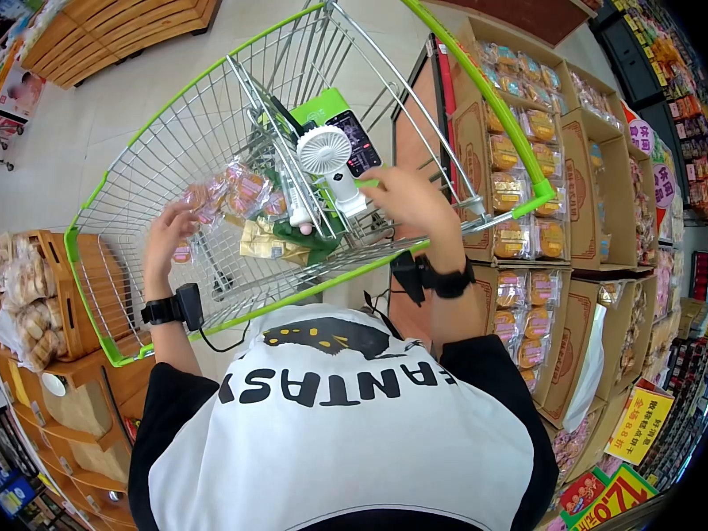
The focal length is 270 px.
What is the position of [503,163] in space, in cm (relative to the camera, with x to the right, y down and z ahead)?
(33.3, -21.7, 50.2)

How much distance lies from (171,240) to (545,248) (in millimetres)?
727

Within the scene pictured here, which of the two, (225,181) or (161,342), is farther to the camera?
(225,181)

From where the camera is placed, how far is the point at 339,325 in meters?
0.359

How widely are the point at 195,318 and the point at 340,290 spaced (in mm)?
934

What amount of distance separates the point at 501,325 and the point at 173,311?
630 millimetres

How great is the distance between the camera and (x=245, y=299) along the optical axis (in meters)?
0.806

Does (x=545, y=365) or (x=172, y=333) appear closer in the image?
(x=172, y=333)

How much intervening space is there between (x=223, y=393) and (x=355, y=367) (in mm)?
124

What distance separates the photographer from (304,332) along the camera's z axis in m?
0.315

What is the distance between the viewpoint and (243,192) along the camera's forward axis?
2.482 feet

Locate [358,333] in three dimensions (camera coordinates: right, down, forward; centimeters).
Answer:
(0.7, 9.1, 35.8)

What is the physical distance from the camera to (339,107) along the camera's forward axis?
533 millimetres

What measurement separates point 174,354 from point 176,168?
1.775ft

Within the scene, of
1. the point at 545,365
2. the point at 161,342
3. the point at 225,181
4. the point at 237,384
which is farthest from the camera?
the point at 225,181

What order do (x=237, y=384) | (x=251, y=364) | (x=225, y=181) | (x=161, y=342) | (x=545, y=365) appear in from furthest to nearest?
(x=225, y=181)
(x=545, y=365)
(x=161, y=342)
(x=251, y=364)
(x=237, y=384)

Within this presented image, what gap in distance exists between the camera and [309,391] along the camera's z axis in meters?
0.204

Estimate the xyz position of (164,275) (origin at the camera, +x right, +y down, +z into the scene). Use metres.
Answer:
(-0.284, 0.019, 0.336)

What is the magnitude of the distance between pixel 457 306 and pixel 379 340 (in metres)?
0.115

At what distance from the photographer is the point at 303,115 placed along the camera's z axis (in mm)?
539

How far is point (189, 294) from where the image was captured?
34.3 cm

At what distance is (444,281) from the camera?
0.303 metres

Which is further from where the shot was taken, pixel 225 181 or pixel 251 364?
pixel 225 181
